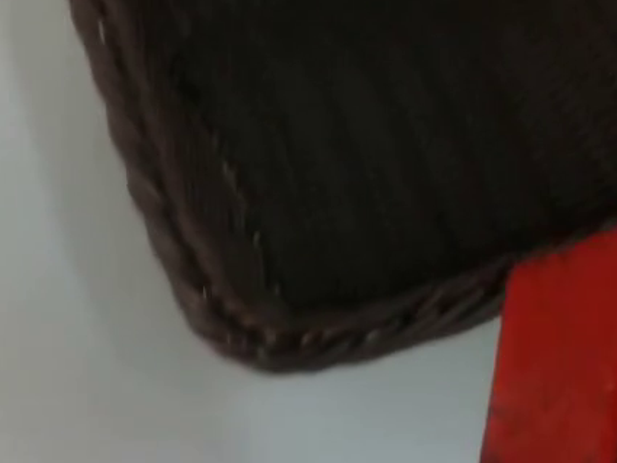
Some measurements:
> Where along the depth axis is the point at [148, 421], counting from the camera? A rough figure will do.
about 0.31 m
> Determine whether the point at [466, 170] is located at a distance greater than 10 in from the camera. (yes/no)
yes
